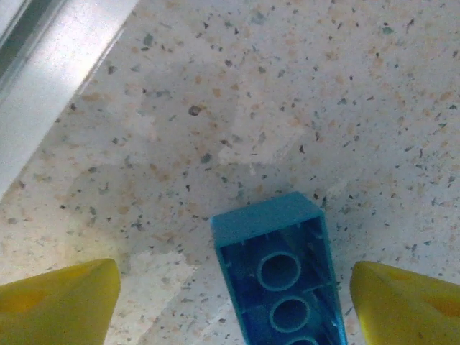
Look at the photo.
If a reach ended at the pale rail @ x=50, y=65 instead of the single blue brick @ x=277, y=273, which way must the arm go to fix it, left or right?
Right
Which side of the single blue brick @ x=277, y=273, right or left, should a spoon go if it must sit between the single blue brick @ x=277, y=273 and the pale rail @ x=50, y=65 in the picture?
Left
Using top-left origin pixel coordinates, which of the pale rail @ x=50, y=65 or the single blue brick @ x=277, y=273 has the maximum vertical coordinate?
The single blue brick
